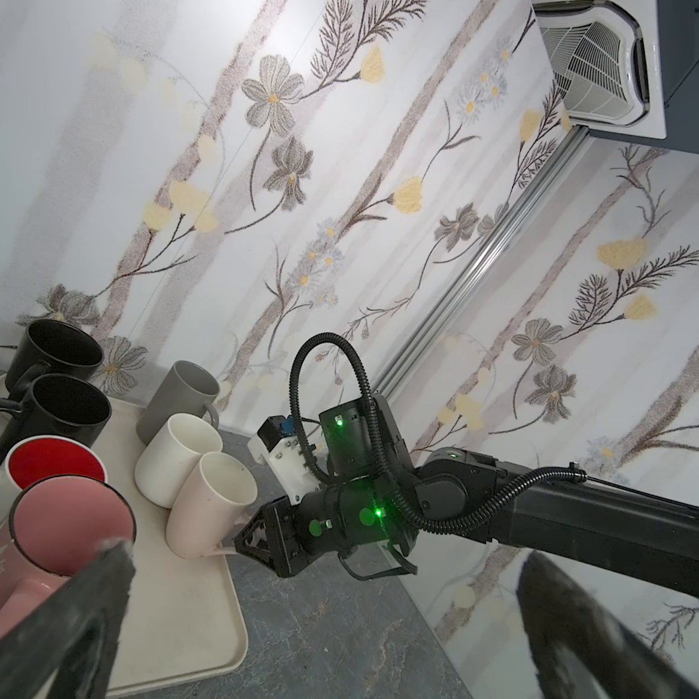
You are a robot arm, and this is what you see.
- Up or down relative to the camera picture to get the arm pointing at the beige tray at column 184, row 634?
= down
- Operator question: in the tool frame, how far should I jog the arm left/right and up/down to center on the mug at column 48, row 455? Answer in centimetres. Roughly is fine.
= left 26, then down 17
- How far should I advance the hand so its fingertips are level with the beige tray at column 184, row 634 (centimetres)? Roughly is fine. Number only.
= 17
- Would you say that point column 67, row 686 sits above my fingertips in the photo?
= no
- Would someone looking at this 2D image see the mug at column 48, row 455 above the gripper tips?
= yes
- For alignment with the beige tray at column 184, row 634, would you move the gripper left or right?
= left
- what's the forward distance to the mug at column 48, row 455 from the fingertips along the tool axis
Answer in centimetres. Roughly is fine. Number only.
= 23
